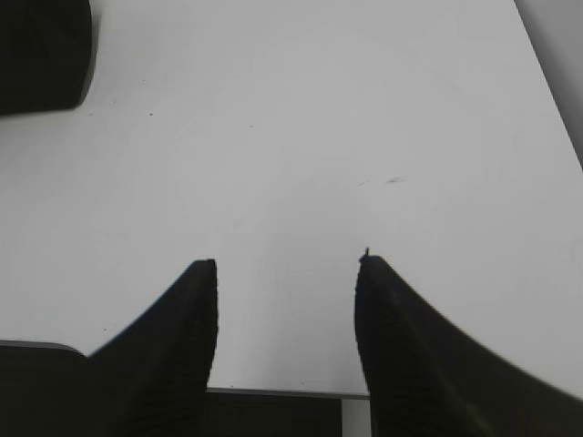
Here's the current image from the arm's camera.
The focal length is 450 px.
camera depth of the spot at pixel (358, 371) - 240 millimeters
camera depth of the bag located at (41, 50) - 295 millimeters
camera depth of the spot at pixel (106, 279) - 264 millimeters
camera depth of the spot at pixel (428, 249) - 276 millimeters
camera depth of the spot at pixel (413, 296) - 97 millimeters
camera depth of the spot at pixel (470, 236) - 281 millimeters
